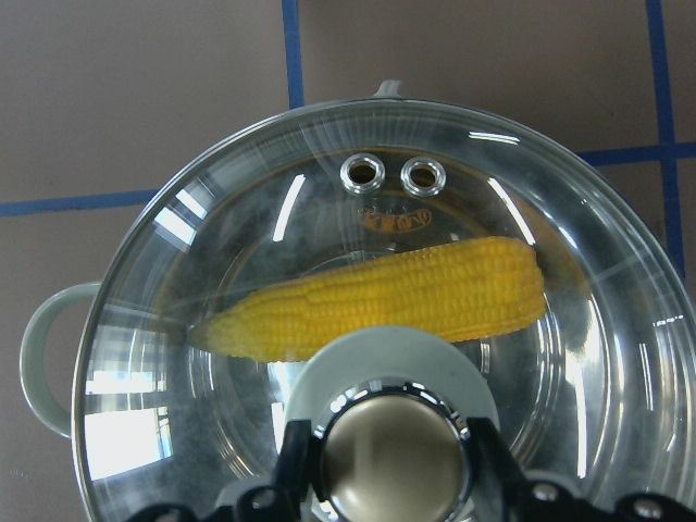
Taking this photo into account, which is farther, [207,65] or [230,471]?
[207,65]

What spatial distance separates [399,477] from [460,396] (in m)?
0.04

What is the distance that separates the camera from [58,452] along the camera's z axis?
343 millimetres

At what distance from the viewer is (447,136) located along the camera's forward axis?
212 mm

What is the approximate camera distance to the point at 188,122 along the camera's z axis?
0.34 m

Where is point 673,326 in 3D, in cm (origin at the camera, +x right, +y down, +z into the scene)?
(12.6, 2.7, 19.7)

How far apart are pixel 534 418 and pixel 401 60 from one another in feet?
0.77

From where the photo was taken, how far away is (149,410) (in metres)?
0.22

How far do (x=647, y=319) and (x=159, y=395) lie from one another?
0.692 feet

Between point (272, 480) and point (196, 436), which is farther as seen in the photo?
point (196, 436)

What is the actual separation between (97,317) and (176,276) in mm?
36

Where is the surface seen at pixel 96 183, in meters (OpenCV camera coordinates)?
(-0.177, -0.051, 0.344)

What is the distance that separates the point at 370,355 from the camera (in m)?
0.16

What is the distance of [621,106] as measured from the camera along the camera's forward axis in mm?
328

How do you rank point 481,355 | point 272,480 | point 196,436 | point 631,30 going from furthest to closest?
point 631,30, point 481,355, point 196,436, point 272,480

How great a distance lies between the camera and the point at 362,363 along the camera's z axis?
0.533ft

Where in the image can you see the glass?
(413, 299)

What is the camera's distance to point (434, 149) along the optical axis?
217mm
